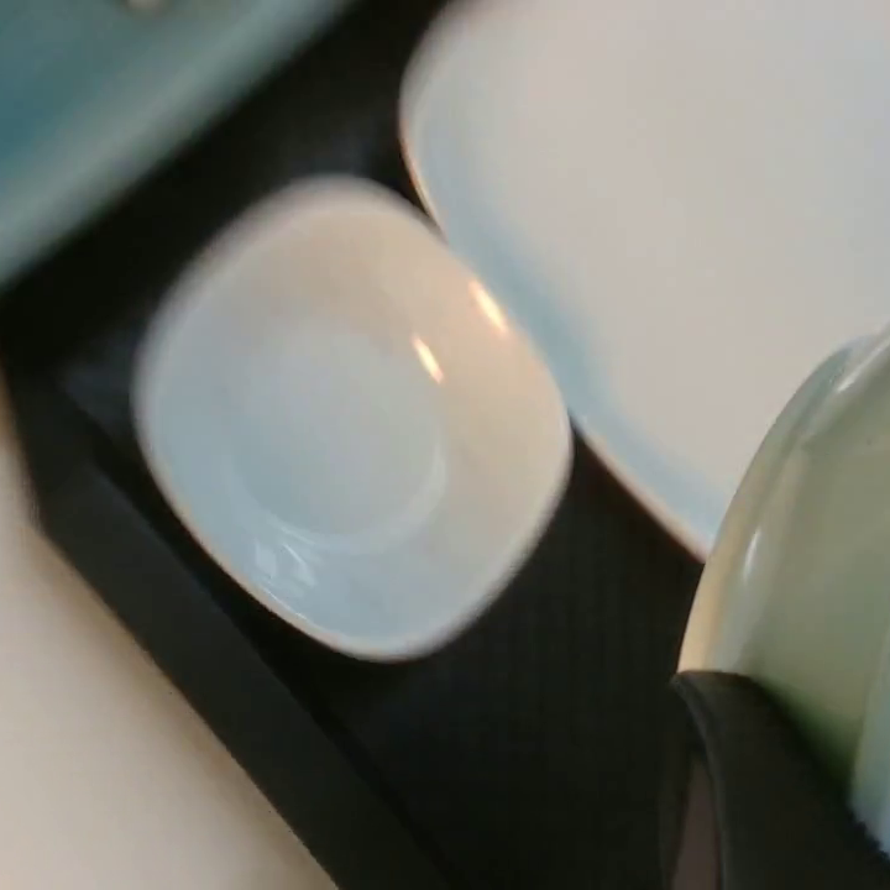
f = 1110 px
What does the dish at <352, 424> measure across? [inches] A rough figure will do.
6 in
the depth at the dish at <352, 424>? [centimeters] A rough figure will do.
36 cm
